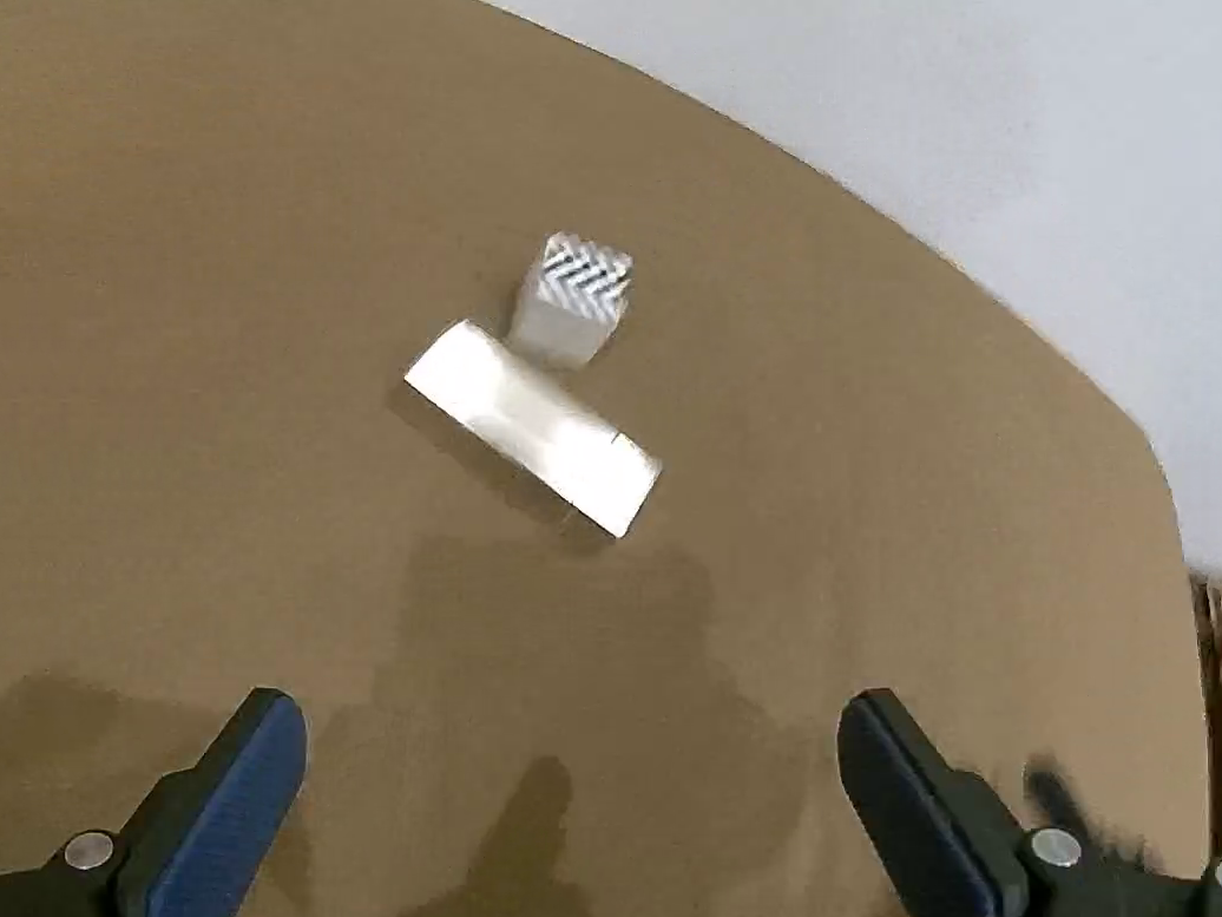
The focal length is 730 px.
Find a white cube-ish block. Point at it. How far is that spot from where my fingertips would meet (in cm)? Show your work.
Where the fingertips would meet: at (571, 676), depth ≈ 13.1 cm
White cube-ish block: at (576, 296), depth ≈ 24.4 cm
Ahead = object depth − fingertip depth = 24.4 − 13.1 = 11.3 cm
Right of the fingertips ≈ 0.1 cm
Down from the fingertips ≈ -10.0 cm
Total distance = √(ahead² + right² + down²) = √(11.3² + 0.1² + (-10.0)²) = 15.1 cm
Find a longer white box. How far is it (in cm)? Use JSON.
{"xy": [534, 426], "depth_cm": 22.5}
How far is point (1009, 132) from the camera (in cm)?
34.5
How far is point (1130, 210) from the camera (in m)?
0.356
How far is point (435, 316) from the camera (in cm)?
24.7
